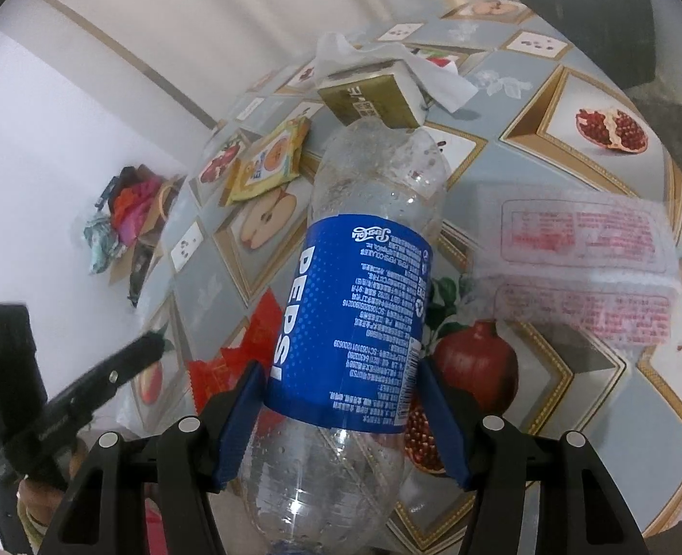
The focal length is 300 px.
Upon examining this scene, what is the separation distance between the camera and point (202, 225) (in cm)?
31.3

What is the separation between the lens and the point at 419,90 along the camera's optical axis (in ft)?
0.621

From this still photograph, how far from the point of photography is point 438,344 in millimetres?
133

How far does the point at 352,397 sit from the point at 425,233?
7.5 centimetres

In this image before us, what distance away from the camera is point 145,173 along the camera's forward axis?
1.121 meters

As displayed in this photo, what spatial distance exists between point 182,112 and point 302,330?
58.04 inches

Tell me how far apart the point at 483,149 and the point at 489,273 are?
0.085 m

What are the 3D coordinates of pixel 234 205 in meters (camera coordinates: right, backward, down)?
(-0.110, -0.290, -0.076)

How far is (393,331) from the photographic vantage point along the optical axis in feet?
0.341

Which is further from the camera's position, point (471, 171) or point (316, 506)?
point (471, 171)

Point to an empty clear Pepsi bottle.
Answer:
(360,313)

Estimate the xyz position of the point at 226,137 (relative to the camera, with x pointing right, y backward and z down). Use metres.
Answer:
(-0.177, -0.406, -0.219)

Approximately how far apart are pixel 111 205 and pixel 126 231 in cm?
14.7

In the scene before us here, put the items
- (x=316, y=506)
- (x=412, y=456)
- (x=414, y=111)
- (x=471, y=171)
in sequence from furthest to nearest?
(x=414, y=111), (x=471, y=171), (x=412, y=456), (x=316, y=506)

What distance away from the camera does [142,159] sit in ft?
3.652

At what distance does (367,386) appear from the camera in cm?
9.5

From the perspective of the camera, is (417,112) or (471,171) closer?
(471,171)

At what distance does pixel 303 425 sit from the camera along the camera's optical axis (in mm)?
94
